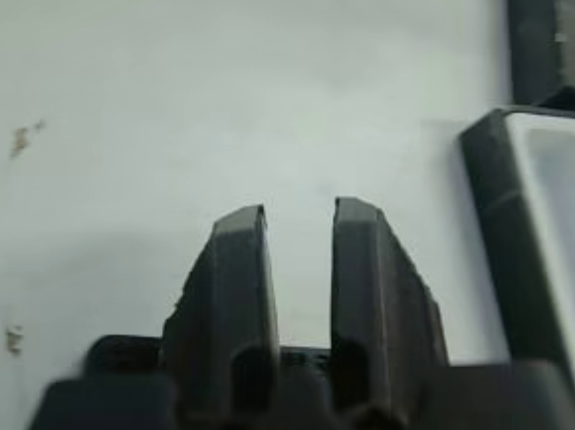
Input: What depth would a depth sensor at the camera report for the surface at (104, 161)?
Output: ~15.6 cm
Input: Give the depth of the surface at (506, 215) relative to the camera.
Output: ~18.4 cm
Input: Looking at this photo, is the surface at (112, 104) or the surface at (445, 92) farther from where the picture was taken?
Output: the surface at (445, 92)
